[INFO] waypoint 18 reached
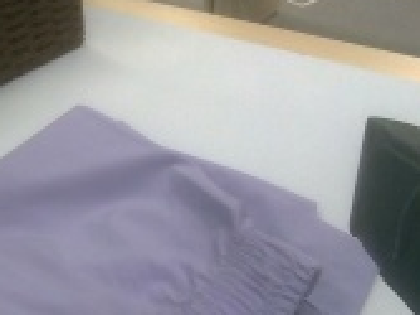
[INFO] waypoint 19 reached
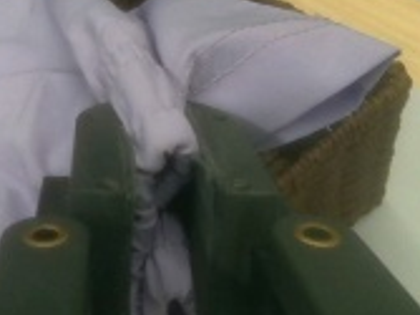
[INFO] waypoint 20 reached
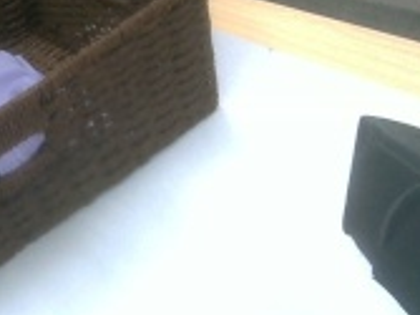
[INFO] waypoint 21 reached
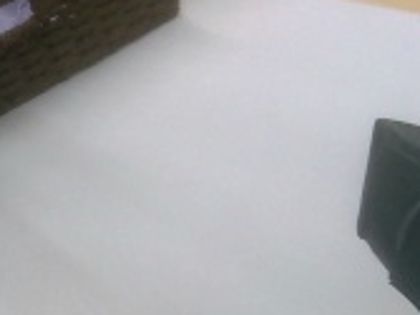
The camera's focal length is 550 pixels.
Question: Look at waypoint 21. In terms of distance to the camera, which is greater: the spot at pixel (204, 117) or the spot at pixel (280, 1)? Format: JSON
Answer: {"value": "spot at pixel (280, 1)"}

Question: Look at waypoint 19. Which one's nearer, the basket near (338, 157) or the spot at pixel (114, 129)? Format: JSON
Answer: {"value": "spot at pixel (114, 129)"}

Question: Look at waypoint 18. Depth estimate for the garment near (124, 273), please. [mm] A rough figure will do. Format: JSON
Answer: {"value_mm": 256}

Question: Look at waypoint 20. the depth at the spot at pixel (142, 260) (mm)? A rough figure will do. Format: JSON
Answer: {"value_mm": 353}

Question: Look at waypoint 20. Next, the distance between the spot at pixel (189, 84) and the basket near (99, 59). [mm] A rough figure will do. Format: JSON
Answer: {"value_mm": 97}

